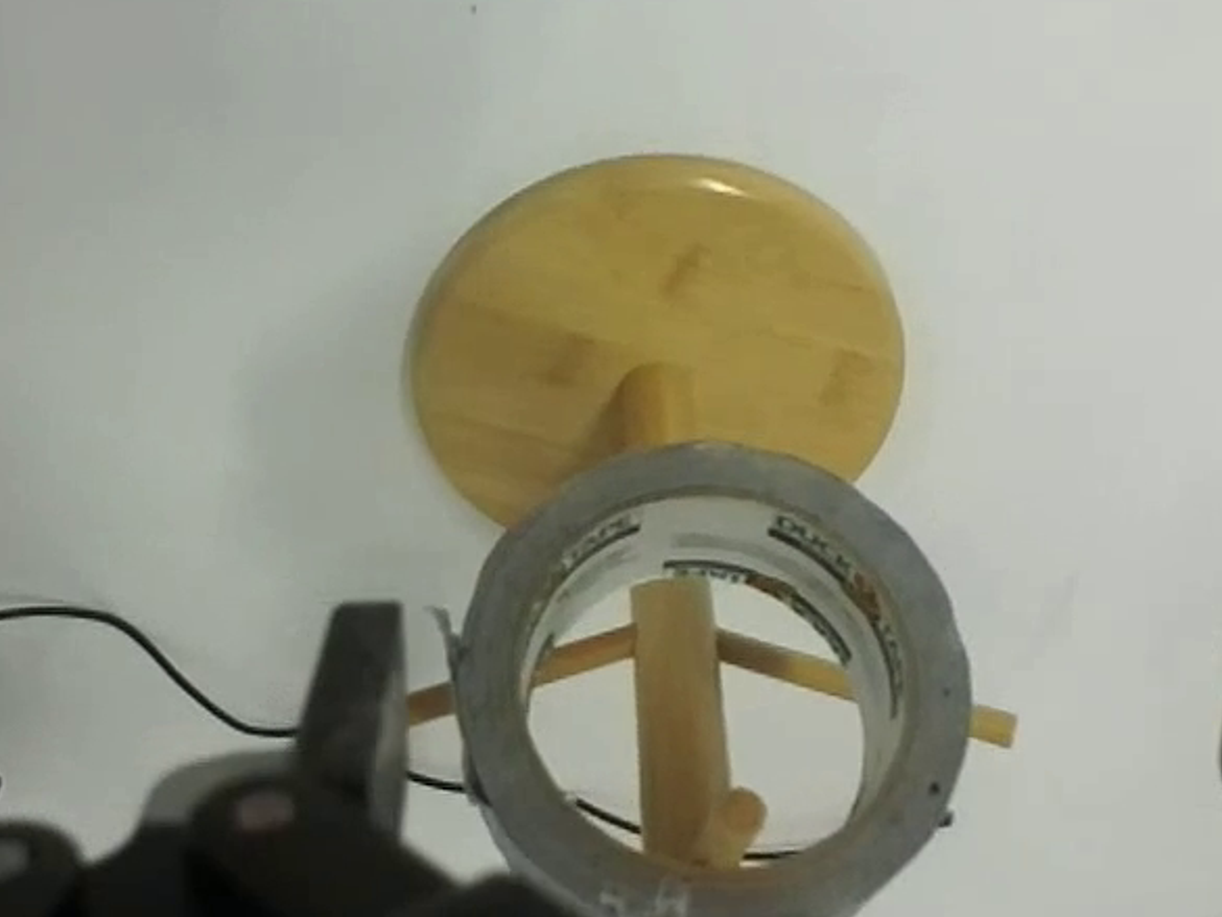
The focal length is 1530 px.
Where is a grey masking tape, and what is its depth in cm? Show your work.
Position in the image: (727, 512)
Opposite edges: (528, 519), (887, 878)
Span in the image = √((887 − 528)² + (878 − 519)²) = 508 px
Real span ≈ 10.2 cm
Distance = focal length × real span ÷ span in the image = 1530 × 10.2 ÷ 508 = 30.7 cm
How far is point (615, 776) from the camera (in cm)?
65.8
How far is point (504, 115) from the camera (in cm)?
46.2
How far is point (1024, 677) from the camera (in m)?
0.617
